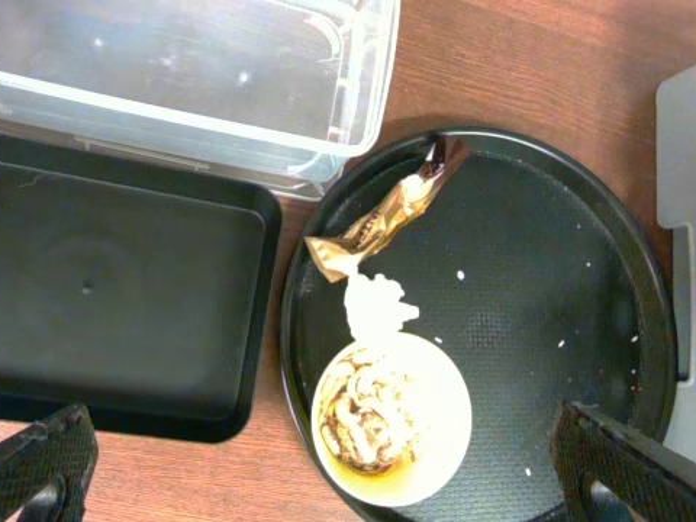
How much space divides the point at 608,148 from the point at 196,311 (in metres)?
0.434

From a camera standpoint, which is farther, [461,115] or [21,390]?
[461,115]

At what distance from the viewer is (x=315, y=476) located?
0.363 metres

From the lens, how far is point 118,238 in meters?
0.356

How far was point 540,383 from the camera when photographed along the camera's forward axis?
0.422 m

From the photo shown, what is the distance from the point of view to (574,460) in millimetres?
90

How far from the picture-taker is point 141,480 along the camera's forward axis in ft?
1.093

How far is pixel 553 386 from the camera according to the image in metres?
0.424

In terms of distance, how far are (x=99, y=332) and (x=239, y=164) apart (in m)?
0.166

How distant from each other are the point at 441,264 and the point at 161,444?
267mm

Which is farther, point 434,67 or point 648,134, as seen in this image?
point 648,134

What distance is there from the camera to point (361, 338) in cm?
36.4

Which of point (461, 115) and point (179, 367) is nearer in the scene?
point (179, 367)

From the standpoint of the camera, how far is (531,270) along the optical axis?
438mm

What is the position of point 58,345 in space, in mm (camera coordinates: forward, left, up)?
(333, 212, -62)

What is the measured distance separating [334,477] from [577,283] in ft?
0.937

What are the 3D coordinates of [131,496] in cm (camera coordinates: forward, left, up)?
(33.0, 15.6, -17.0)

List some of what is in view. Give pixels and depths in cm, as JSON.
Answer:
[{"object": "shallow black tray", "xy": [80, 290], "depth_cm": 34.3}, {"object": "wrapper", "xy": [386, 218], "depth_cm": 39.1}]
